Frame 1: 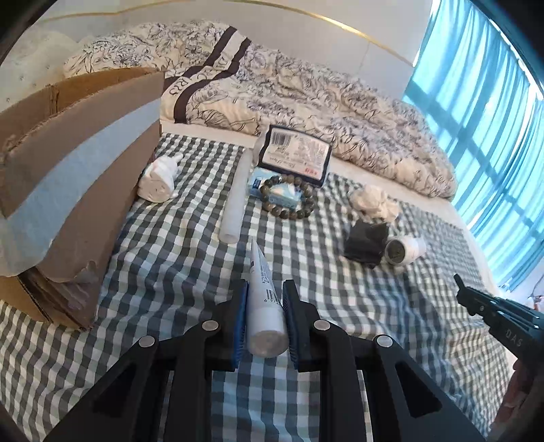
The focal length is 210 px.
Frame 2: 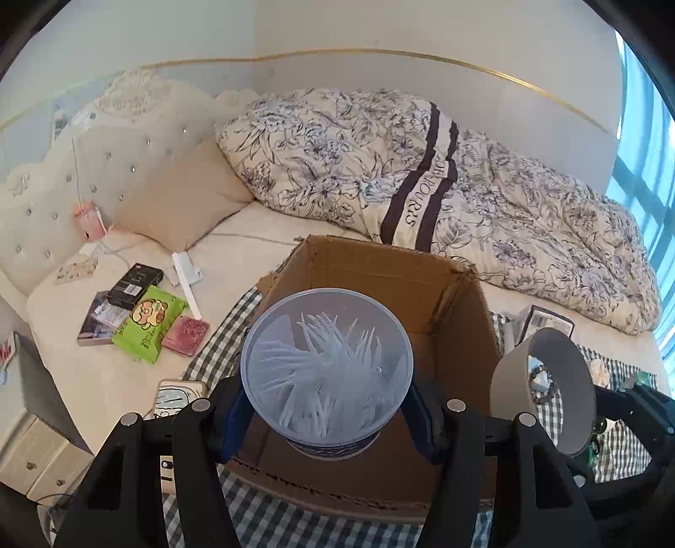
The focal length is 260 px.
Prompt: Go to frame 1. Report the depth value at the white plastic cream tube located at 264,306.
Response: Roughly 0.098 m.

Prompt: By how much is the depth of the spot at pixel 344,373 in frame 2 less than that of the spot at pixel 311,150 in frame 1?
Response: 0.234 m.

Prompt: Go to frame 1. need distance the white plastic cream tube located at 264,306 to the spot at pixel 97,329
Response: Roughly 0.138 m.

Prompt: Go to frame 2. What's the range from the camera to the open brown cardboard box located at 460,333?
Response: Roughly 0.289 m.

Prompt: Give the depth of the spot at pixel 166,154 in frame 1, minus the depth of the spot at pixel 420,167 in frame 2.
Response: -0.368 m.

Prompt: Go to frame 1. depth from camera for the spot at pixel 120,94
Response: Roughly 0.102 m.

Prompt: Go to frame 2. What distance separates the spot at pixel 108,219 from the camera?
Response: Roughly 0.637 m.

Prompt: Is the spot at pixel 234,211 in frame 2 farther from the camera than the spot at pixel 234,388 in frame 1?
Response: Yes.

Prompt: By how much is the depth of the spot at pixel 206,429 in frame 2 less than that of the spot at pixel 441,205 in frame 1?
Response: 0.439 m.

